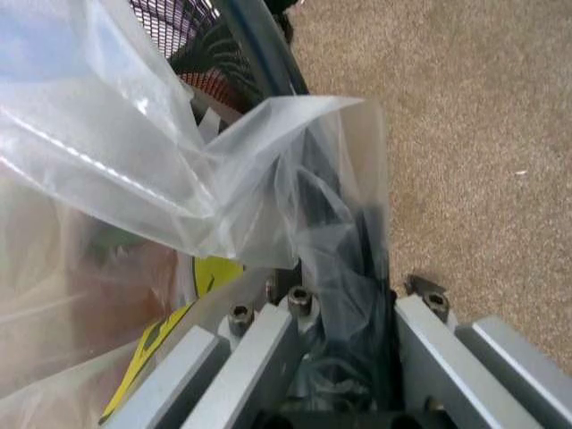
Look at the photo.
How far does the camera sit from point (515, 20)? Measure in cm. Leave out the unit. 32
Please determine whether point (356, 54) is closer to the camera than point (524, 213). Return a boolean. False
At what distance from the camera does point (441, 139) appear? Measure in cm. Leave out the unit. 33
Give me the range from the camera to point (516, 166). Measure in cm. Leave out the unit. 30
